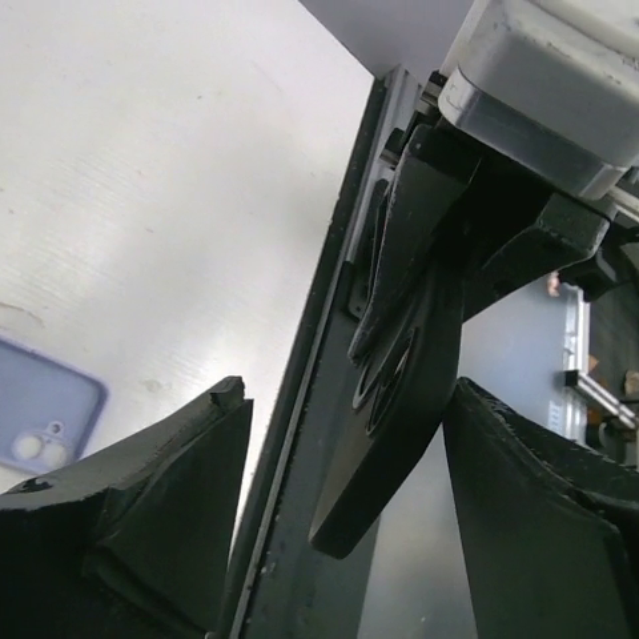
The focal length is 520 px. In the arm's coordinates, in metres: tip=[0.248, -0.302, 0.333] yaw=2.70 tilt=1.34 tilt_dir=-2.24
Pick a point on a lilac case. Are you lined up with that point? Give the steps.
Lilac case: pixel (4, 405)
Going straight down, the gripper lands at: (349, 387)
Gap right in the picture ≈ -0.043 m
Gap up in the picture ≈ 0.036 m (measured in the arm's xy plane; from this camera angle, the point appears below the landing spot)
Picture right, in the arm's axes = (cos(yaw), sin(yaw)) = (cos(2.70), sin(2.70)) = (-0.904, 0.427)
Picture up, in the arm's axes = (-sin(yaw), cos(yaw)) = (-0.427, -0.904)
Move = gap right × picture right + gap up × picture up = -0.043 × (-0.904, 0.427) + 0.036 × (-0.427, -0.904) = (0.024, -0.051) m
Goal = tip + move = (0.248, -0.302) + (0.024, -0.051) = (0.272, -0.353) m
Length of the move = √(0.024² + (-0.051)²) = 0.056 m
Lined up (within 0.02 m)? 0.056 ≥ 0.02, so no
